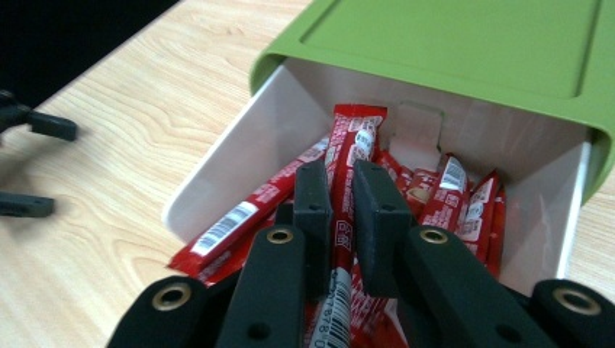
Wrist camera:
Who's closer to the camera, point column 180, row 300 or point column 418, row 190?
point column 180, row 300
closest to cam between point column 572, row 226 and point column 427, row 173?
point column 572, row 226
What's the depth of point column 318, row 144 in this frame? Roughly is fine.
204 mm
